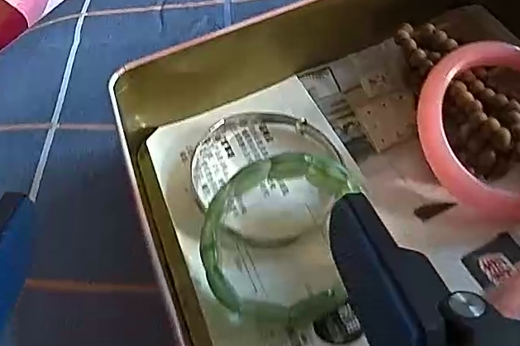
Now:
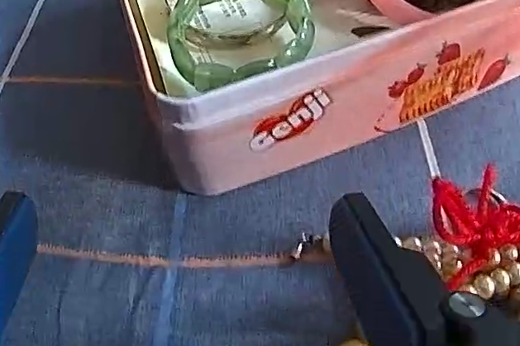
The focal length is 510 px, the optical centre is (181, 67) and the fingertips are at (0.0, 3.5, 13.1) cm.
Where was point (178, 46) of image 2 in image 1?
[212, 255]
